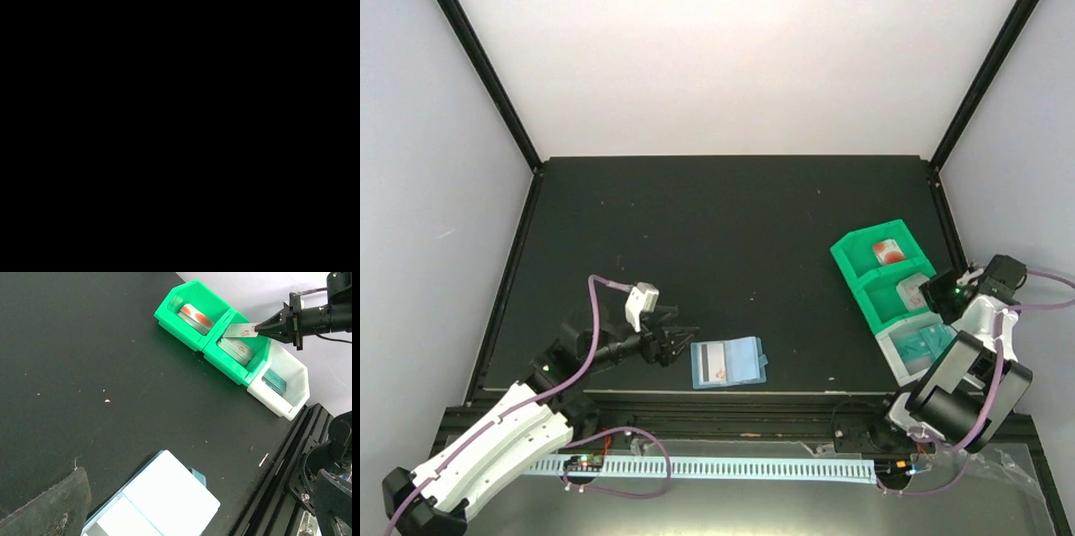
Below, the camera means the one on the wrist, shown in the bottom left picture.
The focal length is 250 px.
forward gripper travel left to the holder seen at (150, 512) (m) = 0.111
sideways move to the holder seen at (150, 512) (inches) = left by 2.2
